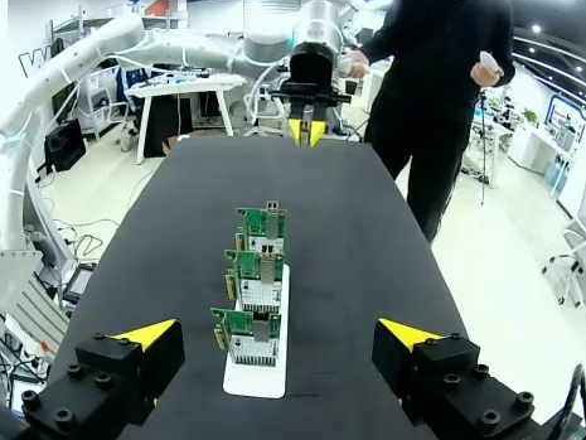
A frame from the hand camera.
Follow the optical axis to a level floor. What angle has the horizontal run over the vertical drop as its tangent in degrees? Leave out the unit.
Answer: 50
